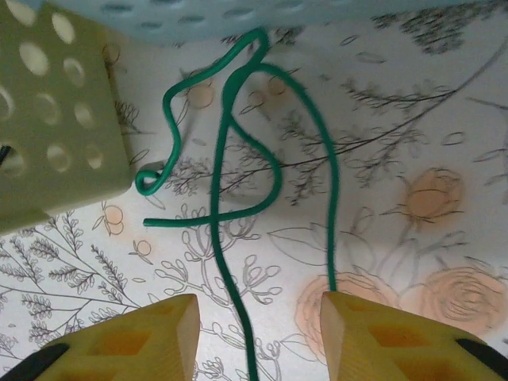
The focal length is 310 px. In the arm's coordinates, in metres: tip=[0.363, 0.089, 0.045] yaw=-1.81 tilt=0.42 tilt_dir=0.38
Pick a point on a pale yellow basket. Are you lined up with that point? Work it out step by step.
Pale yellow basket: at (66, 163)
Going straight down, the gripper lands at: (278, 272)
Offset right in the picture ≈ -0.059 m
Offset up in the picture ≈ 0.045 m
Picture right, in the arm's axes = (cos(yaw), sin(yaw)) = (cos(-1.81), sin(-1.81)) = (-0.237, -0.972)
Picture up, in the arm's axes = (-sin(yaw), cos(yaw)) = (0.972, -0.237)
Move = offset right × picture right + offset up × picture up = -0.059 × (-0.237, -0.972) + 0.045 × (0.972, -0.237) = (0.058, 0.047) m
New position = tip + move = (0.363, 0.089) + (0.058, 0.047) = (0.421, 0.136) m
Length of the move = √(0.058² + 0.047²) = 0.075 m
Lined up (within 0.02 m)? 0.075 ≥ 0.02, so no
